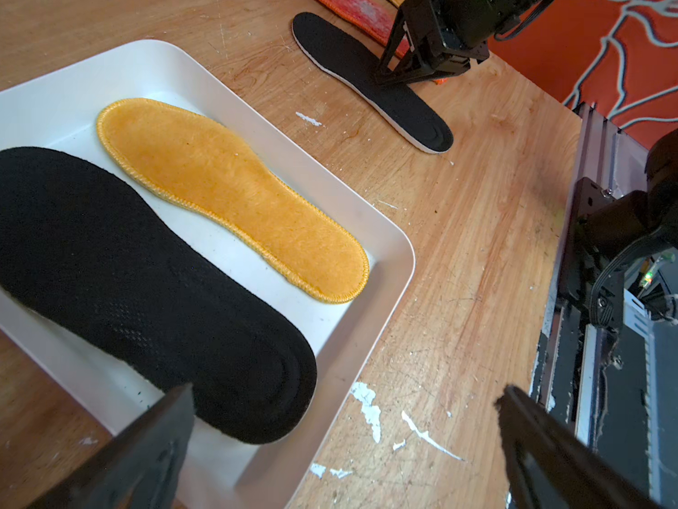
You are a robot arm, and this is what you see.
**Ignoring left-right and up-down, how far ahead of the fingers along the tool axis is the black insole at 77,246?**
0.091 metres

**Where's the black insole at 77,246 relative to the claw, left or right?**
left

